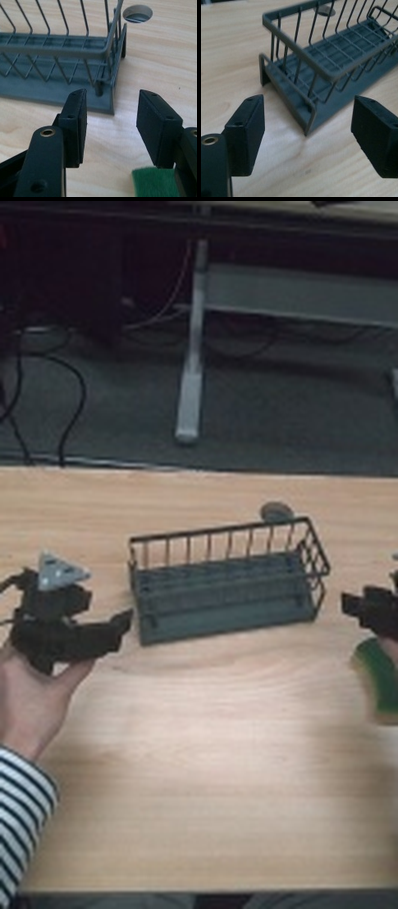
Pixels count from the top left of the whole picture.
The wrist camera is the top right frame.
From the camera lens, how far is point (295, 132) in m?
0.21

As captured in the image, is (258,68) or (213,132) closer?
(213,132)

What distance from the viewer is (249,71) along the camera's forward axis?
25.5 centimetres

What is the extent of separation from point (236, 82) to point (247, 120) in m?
0.18

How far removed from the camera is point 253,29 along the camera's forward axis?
0.31 metres

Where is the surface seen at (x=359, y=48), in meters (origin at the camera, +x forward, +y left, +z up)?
(0.264, -0.087, 0.074)

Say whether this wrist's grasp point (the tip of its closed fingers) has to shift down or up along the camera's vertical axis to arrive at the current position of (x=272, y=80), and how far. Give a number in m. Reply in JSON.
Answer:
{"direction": "up", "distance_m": 0.029}

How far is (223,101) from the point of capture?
21.9cm

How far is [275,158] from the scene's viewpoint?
0.19 m

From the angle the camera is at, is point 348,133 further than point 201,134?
Yes

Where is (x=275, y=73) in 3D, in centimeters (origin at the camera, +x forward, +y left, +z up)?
(21.1, 2.9, 3.0)

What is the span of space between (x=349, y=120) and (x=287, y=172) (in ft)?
0.34

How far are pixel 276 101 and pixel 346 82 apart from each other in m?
0.09

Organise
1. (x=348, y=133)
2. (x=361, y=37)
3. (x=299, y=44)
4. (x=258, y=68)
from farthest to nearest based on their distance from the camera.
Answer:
(x=299, y=44)
(x=361, y=37)
(x=258, y=68)
(x=348, y=133)

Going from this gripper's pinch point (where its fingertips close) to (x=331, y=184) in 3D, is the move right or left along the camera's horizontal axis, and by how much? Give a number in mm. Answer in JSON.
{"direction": "right", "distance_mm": 29}

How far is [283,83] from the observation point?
0.21 metres

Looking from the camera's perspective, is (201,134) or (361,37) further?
(361,37)

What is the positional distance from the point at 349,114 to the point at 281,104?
3.63 inches

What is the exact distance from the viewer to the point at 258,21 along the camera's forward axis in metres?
0.33

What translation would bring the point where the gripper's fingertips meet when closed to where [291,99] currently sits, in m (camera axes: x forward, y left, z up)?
(0.088, 0.013, 0.006)

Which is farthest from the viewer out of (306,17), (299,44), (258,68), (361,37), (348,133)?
(306,17)

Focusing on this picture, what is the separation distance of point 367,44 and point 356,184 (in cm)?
20.6

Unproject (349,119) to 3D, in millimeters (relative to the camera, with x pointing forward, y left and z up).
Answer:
(235, -64, -27)

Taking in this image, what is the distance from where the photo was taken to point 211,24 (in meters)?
0.30

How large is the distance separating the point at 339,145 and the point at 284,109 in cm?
7.9

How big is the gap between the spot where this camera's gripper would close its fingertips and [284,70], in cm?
10.6

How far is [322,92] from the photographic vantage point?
0.712ft
